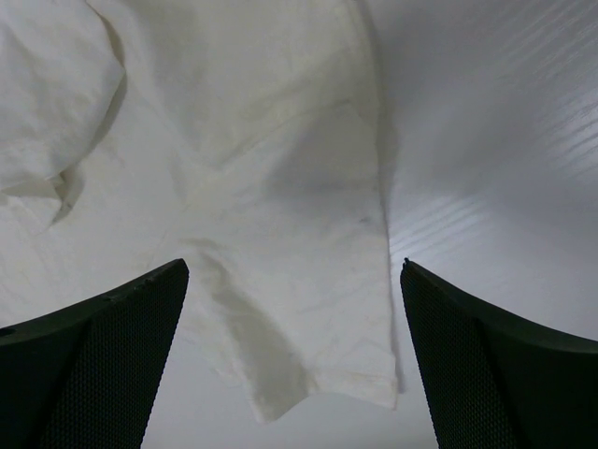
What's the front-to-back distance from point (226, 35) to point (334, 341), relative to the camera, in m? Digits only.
0.072

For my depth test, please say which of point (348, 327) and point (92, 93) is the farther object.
point (348, 327)

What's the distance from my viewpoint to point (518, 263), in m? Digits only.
0.176

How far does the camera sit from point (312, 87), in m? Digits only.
0.162

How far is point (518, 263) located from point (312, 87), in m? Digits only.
0.128

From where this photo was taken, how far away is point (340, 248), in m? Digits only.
0.200

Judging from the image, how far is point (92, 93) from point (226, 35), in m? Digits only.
0.085

